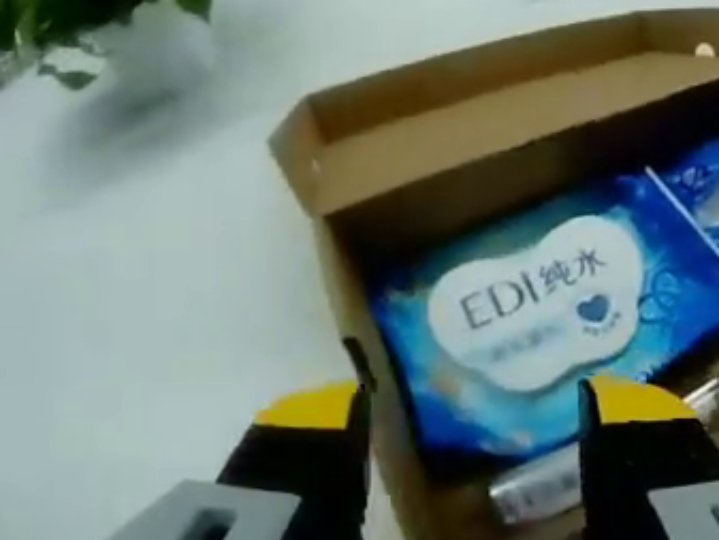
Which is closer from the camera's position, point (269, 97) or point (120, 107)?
point (269, 97)

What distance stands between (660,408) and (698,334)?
0.12 metres

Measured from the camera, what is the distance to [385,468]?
5.37 inches

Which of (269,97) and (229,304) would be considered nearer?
(229,304)

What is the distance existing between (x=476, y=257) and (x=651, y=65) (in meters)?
0.21

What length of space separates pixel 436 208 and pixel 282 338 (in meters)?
0.13

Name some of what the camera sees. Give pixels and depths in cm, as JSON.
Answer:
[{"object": "blue wipes pack", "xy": [555, 316], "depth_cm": 19.7}, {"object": "open shoe box", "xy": [417, 156], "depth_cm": 22.3}]

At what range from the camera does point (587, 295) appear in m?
0.20

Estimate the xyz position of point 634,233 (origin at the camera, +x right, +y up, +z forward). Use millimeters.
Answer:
(139, 15, 200)

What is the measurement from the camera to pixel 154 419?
0.902ft

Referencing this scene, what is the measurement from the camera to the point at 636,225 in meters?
0.20

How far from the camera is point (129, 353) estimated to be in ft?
1.02

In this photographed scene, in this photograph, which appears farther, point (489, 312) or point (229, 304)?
point (229, 304)

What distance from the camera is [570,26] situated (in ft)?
0.97

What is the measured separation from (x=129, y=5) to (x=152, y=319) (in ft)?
0.97

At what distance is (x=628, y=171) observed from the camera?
207 mm

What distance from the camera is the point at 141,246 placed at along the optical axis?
365mm

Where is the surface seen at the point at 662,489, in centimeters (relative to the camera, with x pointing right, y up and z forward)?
(4.9, -4.3, 6.0)
